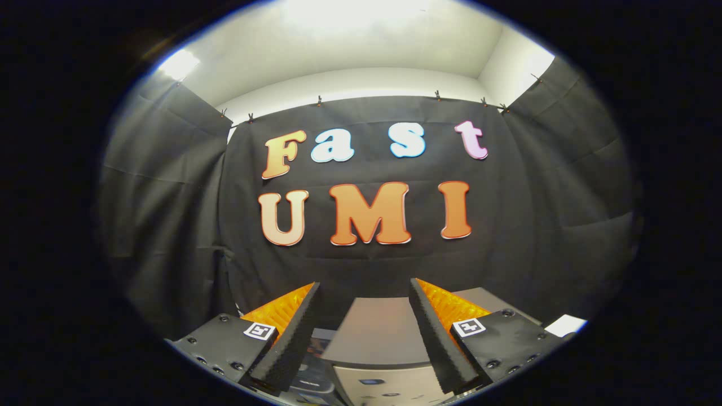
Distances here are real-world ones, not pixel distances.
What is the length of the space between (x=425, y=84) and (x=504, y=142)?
0.813m

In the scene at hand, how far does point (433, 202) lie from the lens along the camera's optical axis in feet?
2.695

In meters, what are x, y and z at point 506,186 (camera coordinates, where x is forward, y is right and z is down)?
(0.790, 0.768, -0.151)

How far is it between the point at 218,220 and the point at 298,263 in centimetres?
59.1

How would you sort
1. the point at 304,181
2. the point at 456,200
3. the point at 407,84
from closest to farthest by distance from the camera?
the point at 456,200
the point at 304,181
the point at 407,84

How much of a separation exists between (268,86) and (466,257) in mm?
3388

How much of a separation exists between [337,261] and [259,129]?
1170 millimetres

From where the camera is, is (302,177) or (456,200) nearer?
(456,200)

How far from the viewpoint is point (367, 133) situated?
0.945m

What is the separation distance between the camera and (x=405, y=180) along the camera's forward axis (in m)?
0.854

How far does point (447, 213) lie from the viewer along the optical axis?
0.806 meters

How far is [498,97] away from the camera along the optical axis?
97.7cm

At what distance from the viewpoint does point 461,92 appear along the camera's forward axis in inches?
40.37

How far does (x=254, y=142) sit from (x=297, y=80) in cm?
176.4

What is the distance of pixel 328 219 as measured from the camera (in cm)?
86.9

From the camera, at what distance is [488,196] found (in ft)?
2.615

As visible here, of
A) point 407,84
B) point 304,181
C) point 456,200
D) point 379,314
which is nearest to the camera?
point 379,314

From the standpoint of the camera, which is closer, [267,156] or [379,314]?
[379,314]

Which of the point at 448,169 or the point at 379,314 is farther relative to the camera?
the point at 448,169

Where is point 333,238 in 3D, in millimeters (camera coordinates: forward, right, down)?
(848, -153, 149)

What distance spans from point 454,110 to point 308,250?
1280 millimetres

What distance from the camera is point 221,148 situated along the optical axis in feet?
3.028

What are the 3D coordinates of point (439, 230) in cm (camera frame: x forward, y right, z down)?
(79.9, 33.7, 10.5)
